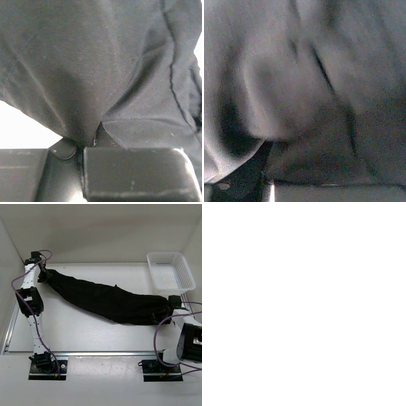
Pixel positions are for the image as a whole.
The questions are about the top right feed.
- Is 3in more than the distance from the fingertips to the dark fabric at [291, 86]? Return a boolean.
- true
